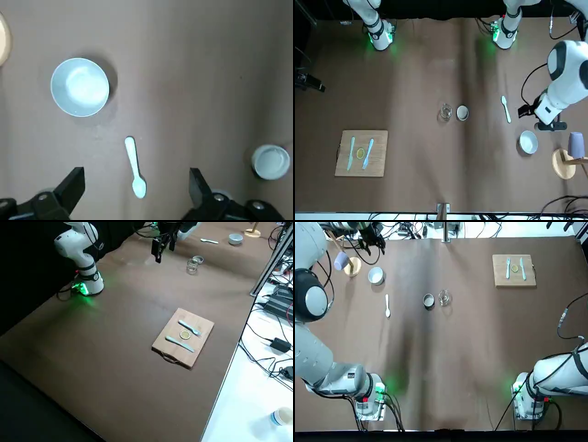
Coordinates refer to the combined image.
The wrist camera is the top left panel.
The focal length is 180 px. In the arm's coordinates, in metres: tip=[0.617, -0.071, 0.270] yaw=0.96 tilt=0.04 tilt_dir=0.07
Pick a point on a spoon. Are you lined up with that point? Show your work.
Spoon: at (134, 167)
Spot straight below the gripper: (142, 116)
Offset right in the picture ≈ -0.021 m
Offset up in the picture ≈ -0.127 m
Picture right, in the arm's axes = (cos(yaw), sin(yaw)) = (cos(0.96), sin(0.96)) = (0.574, 0.819)
Picture up, in the arm's axes = (-sin(yaw), cos(yaw)) = (-0.819, 0.574)
Move = offset right · picture right + offset up · picture up = -0.021 · (0.574, 0.819) + (-0.127) · (-0.819, 0.574) = (0.092, -0.090) m
Target = tip + move = (0.617, -0.071) + (0.092, -0.090) = (0.709, -0.161) m
Length of the move = √(0.092² + (-0.090)²) = 0.129 m
Lined up (within 0.02 m)? 0.129 ≥ 0.02, so no
